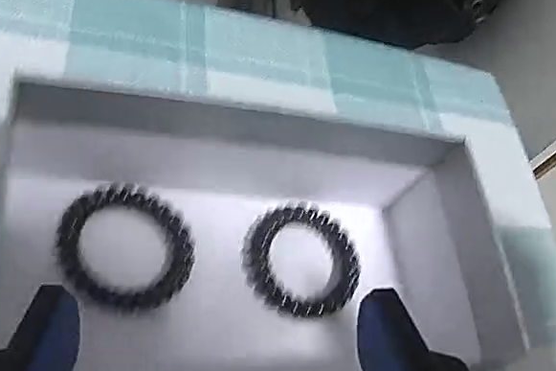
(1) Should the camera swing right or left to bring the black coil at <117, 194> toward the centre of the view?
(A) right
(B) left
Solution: (B)
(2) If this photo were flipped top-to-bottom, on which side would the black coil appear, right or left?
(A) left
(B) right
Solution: (A)
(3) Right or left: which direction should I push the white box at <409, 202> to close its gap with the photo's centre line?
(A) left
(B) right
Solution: (A)
